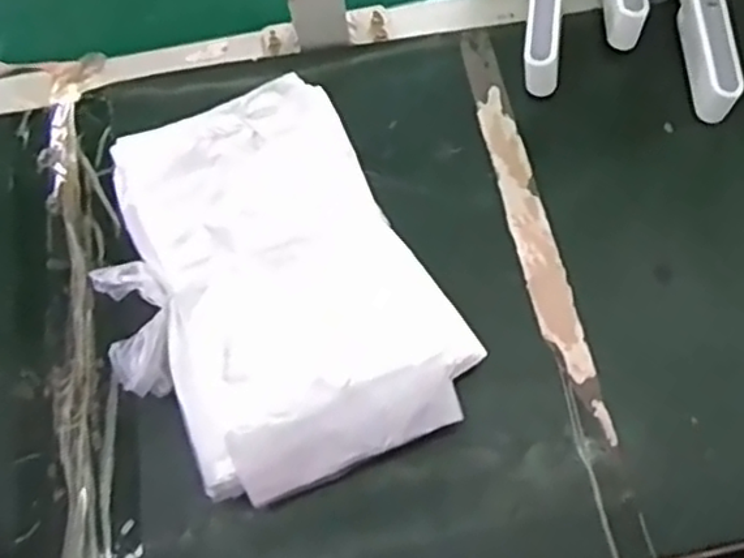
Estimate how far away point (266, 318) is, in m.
0.47
